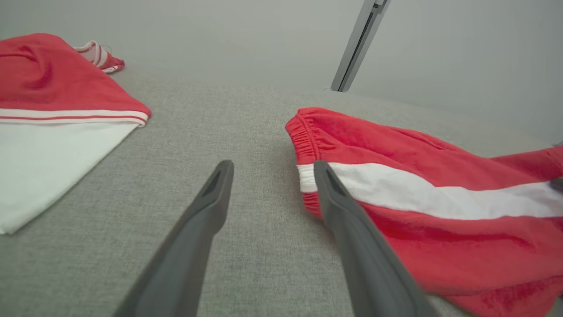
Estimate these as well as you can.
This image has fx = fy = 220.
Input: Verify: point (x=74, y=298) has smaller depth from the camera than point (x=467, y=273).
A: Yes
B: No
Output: A
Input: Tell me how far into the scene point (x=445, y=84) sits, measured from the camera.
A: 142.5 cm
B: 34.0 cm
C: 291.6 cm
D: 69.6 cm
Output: D
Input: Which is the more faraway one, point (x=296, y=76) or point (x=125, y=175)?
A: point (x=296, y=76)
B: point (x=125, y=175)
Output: A
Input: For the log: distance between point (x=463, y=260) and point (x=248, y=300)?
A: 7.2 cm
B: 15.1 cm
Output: B
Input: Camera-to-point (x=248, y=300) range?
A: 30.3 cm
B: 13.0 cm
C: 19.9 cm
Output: B
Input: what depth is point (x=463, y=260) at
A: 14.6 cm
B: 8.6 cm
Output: A
